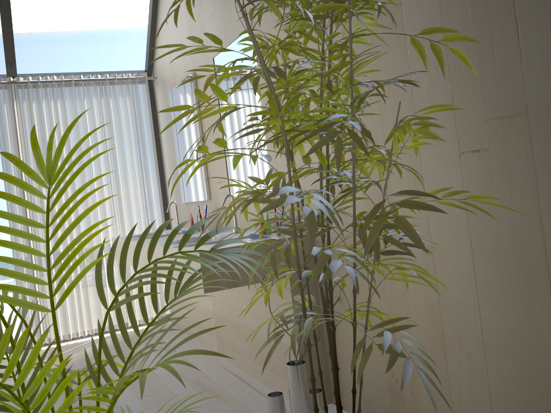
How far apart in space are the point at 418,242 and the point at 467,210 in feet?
0.99

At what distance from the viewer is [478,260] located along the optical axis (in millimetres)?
1722

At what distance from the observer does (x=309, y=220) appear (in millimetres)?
1083

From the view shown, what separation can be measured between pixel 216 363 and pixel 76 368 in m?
0.98

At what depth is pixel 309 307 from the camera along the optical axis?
59.8 inches

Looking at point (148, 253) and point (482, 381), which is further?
point (482, 381)

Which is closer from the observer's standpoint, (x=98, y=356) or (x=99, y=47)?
(x=98, y=356)

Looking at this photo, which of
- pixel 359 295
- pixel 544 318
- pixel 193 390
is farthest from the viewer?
pixel 193 390

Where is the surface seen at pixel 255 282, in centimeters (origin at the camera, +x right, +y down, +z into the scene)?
(-9, 33, 255)

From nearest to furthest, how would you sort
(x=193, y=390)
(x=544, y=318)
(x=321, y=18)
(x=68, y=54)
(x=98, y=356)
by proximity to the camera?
(x=98, y=356) → (x=321, y=18) → (x=544, y=318) → (x=193, y=390) → (x=68, y=54)

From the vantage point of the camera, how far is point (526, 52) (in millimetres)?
1469

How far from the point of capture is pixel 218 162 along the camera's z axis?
3697mm

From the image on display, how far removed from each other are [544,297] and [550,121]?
45cm

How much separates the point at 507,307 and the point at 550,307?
15cm

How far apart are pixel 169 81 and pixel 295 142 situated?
3.07 meters

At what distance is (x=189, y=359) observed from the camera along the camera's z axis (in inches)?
146

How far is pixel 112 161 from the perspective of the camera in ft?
15.7

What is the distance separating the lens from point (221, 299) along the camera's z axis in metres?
3.55

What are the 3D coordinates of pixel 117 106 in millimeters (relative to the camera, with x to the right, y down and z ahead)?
(-1296, -822, 4754)

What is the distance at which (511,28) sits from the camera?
4.92ft

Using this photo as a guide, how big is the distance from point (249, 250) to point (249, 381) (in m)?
1.96

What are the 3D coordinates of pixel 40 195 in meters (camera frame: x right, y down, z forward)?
(-0.41, -0.02, 1.00)

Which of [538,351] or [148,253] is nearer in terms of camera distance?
[148,253]
